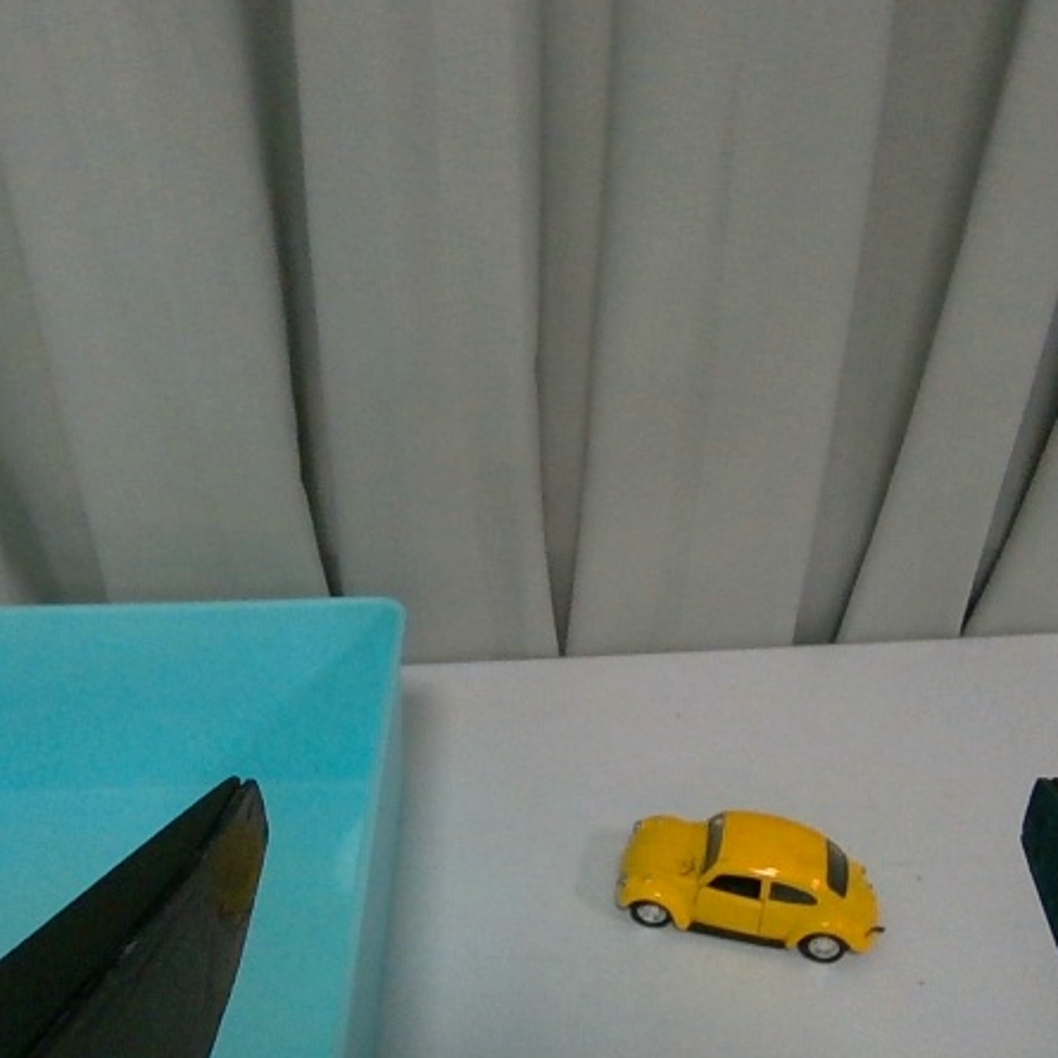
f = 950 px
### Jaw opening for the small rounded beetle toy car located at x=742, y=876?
1.9 in

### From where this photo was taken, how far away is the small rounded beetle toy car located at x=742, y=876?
14.7 in

